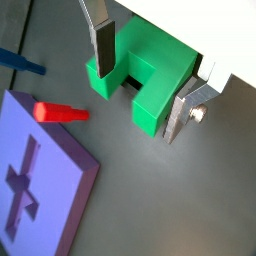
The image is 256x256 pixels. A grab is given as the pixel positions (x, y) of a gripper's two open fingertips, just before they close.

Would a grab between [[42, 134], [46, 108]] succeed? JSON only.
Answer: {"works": false, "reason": "slips"}

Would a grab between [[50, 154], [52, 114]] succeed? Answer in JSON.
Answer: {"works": false, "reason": "finger_hits_object"}

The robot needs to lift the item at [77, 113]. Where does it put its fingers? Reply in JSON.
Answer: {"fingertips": [[57, 130], [58, 94]]}

